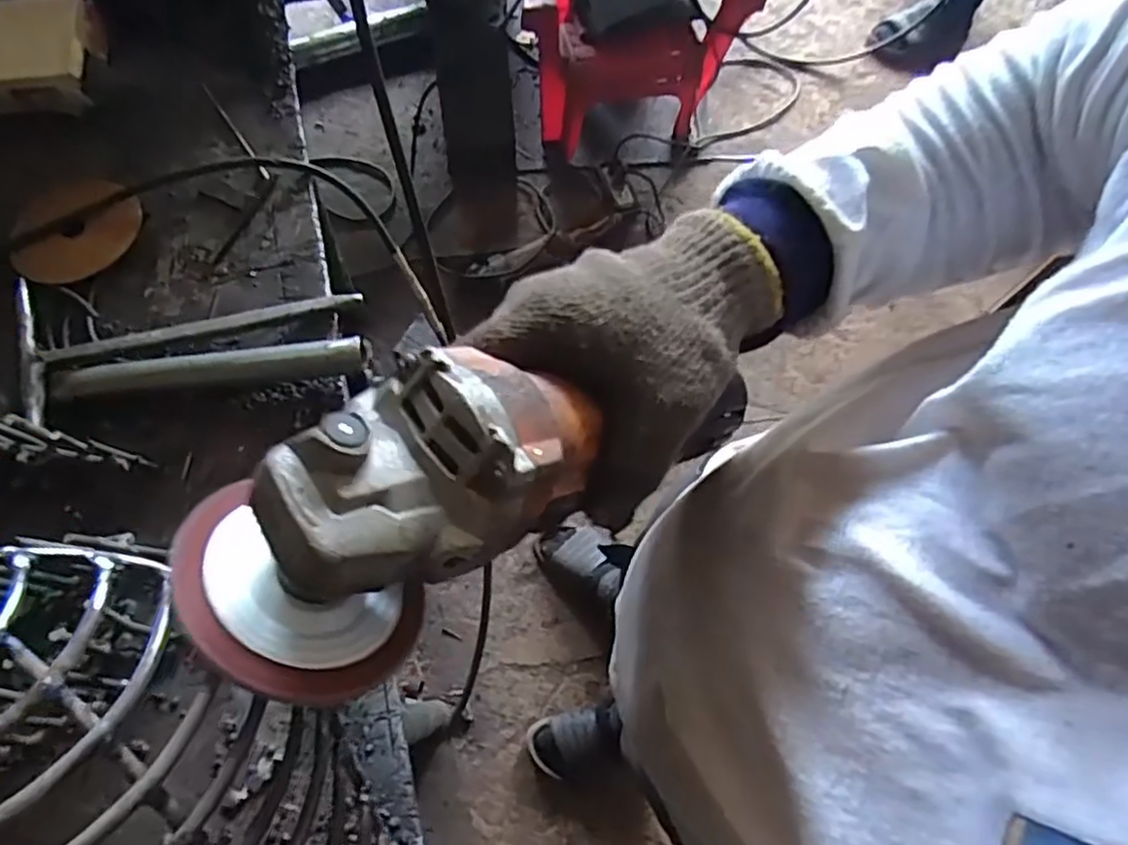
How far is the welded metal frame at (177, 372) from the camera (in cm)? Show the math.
Endpoints: (18, 355), (365, 355)
Physical span ~ 22.6 cm
Apparent span = 365 - 18 = 347 px
Focal length ~ 700 px
Distance = focal length * physical span / apparent span = 700 * 22.6 / 347 = 45.6 cm
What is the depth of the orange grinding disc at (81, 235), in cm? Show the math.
Endpoints: (12, 232), (140, 232)
Physical span ~ 9.3 cm
Apparent span = 140 - 12 = 128 px
Distance = focal length * physical span / apparent span = 700 * 9.3 / 128 = 50.9 cm
